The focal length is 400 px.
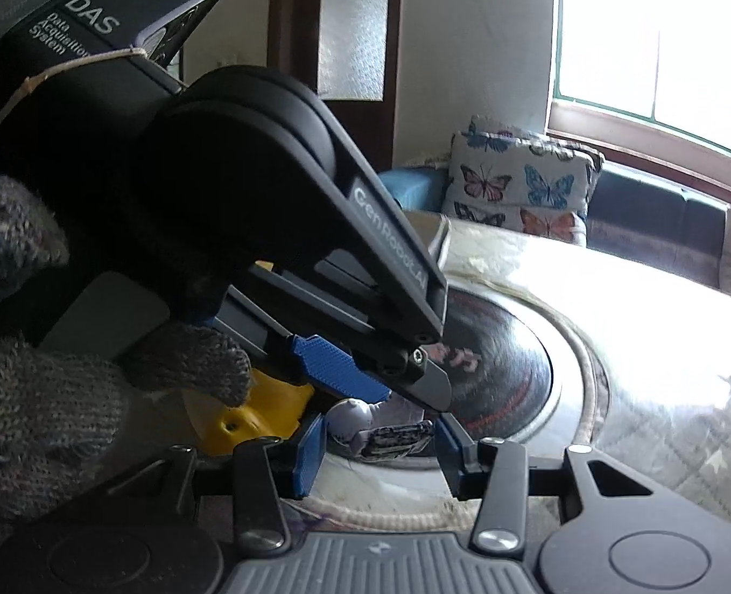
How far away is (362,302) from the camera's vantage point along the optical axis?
111 millimetres

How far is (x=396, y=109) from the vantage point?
1922 mm

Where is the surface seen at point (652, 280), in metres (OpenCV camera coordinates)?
(0.404, -0.033, 0.462)

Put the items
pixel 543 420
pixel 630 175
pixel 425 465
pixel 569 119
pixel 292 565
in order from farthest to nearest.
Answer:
pixel 569 119
pixel 630 175
pixel 543 420
pixel 425 465
pixel 292 565

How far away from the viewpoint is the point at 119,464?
7.47 inches

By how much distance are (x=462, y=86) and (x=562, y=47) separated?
3.065ft

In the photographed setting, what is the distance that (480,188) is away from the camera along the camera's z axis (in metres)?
1.536

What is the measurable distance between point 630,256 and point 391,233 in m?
1.852

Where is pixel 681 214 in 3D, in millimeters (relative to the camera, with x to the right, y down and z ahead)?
(1404, -409, 1361)

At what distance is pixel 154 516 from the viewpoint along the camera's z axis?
5.6cm

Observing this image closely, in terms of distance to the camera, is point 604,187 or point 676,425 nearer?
point 676,425

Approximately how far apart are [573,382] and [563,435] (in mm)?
63

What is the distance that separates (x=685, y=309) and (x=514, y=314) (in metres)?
0.271

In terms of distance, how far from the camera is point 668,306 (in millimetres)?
397

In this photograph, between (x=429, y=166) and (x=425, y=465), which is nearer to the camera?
(x=425, y=465)

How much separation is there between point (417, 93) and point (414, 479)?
6.578 ft

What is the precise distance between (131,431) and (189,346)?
0.548ft

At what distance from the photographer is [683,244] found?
138.1cm

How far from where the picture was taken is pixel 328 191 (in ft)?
0.245

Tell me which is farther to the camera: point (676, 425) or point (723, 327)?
point (723, 327)

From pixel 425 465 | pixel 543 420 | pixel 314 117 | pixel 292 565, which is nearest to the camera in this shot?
pixel 292 565

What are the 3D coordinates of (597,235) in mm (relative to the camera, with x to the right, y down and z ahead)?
(1033, -295, 1568)

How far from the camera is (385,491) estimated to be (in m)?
0.196
